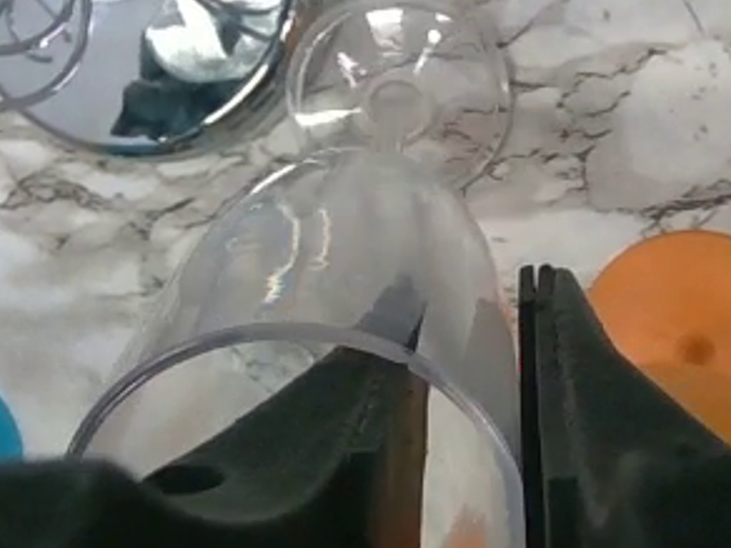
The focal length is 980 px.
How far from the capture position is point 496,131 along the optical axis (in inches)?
12.29

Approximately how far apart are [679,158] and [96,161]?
0.209 meters

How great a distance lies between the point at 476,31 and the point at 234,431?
0.777ft

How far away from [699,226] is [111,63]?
7.81 inches

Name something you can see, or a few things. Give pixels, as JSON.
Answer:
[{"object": "clear wine glass", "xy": [311, 279]}]

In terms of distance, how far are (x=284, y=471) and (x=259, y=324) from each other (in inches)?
1.54

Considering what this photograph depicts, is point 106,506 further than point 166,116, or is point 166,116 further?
point 166,116

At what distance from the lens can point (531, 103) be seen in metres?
0.305

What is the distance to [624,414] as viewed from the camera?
0.287ft

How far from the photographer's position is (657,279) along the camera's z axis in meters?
0.305

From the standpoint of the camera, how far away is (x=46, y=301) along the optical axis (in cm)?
39.9

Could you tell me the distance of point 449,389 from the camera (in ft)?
0.367

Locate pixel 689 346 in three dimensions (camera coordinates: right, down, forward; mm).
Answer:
(103, 24, 307)

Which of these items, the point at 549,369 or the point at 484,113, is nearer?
the point at 549,369

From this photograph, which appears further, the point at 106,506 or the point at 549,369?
the point at 549,369

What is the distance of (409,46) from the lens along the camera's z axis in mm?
315

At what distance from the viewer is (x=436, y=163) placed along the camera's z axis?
0.323 meters

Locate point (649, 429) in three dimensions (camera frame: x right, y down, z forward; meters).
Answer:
(0.024, 0.013, 0.083)
